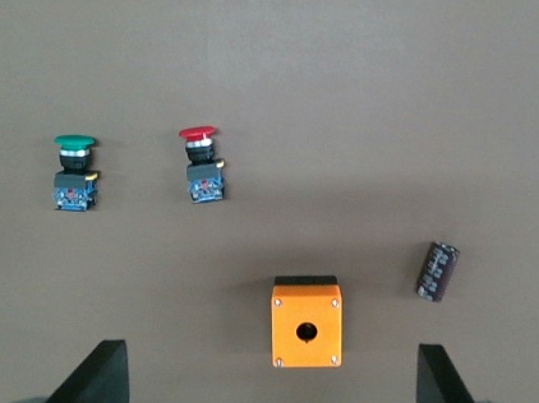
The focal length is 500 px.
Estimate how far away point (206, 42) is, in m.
0.521
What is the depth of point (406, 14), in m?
0.520
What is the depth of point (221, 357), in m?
0.581
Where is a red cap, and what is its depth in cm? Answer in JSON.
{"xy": [199, 133], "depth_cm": 50.7}
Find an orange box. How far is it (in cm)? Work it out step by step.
Position in the image: (304, 302)
Edge pixels: (306, 277), (306, 366)
Apparent size = 366 − 277 = 89 px
Actual size ≈ 9.3 cm
Distance from the camera = focal length × actual size ÷ apparent size = 500 × 9.3 ÷ 89 = 52.2 cm
